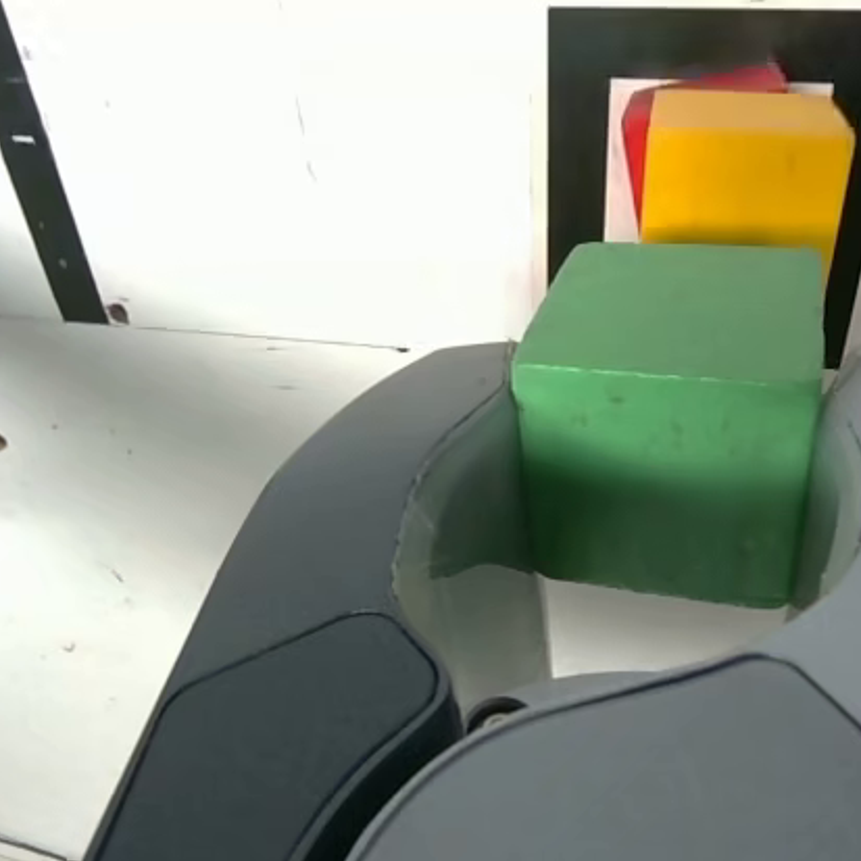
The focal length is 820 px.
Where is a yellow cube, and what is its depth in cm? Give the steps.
Position in the image: (745, 165)
Endpoints: (646, 153), (845, 191)
Apparent size = √((845 − 646)² + (191 − 153)²) = 203 px
True size ≈ 4.0 cm
Depth = focal length × true size / apparent size = 820 × 4.0 / 203 = 16.2 cm
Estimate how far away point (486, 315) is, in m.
0.279
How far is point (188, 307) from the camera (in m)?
0.298
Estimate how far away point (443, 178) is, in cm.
25.5
